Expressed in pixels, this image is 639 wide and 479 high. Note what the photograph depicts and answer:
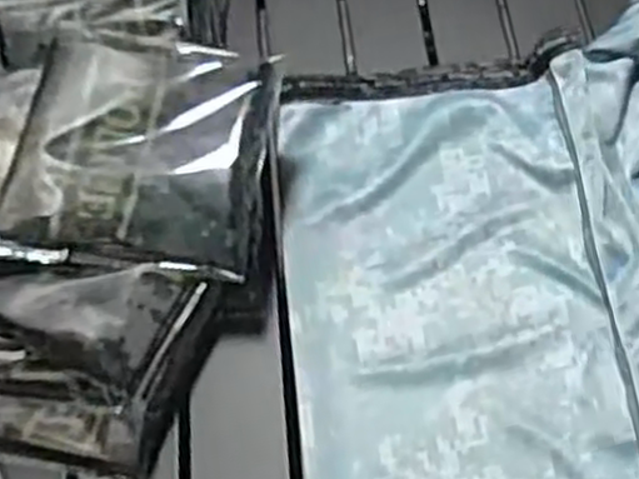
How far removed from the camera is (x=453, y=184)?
58.2 cm

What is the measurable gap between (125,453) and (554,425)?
23.2 centimetres

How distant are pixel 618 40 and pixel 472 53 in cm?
11.4

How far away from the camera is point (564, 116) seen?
565mm

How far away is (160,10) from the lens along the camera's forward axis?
0.592 m

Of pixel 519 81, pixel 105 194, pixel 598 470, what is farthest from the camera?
pixel 519 81

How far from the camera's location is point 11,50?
0.605 metres

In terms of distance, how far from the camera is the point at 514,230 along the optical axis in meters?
0.556

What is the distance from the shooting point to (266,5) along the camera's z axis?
688 mm

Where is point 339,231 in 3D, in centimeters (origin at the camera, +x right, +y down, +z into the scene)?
(1.6, -0.5, 57.6)

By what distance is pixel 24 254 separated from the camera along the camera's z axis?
20.91 inches

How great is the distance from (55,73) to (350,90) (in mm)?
177

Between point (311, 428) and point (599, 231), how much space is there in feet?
0.667

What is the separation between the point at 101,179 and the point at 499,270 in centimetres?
23.0

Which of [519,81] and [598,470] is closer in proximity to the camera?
[598,470]

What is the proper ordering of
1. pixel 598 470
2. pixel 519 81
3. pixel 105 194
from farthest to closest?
pixel 519 81 → pixel 105 194 → pixel 598 470

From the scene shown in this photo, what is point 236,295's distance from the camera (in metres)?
0.568

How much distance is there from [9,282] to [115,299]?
5.8 cm

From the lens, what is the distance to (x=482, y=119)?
23.51 inches

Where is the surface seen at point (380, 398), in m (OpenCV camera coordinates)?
(0.037, 0.091, 0.517)

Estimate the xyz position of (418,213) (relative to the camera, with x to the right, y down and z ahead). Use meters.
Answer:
(0.065, -0.017, 0.576)
